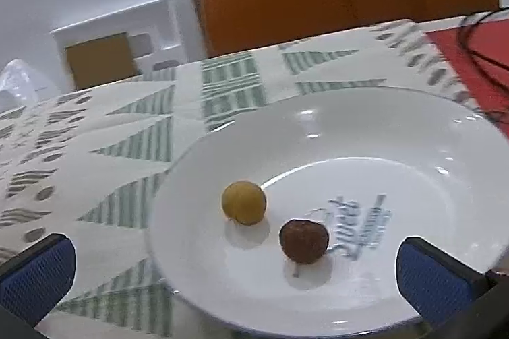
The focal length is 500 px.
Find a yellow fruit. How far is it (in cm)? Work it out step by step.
Pixel: (243, 198)
Edges: (243, 180), (243, 224)
Size in pixels = 224 - 180 = 44 px
Real size: about 2.6 cm
Depth = focal length * real size / size in pixels = 500 * 2.6 / 44 = 29.5 cm
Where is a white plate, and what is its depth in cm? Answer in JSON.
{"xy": [381, 164], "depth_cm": 31.3}
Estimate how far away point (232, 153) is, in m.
0.333
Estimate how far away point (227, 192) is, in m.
0.294
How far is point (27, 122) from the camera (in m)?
0.542
